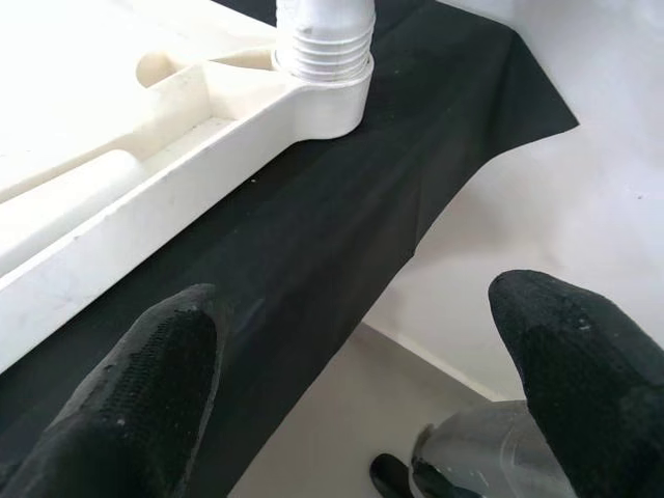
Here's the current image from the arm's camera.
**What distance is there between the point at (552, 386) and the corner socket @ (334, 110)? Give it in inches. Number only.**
8.8

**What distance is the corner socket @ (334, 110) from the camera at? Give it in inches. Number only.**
10.4

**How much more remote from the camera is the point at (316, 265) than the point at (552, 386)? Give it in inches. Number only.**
6.1

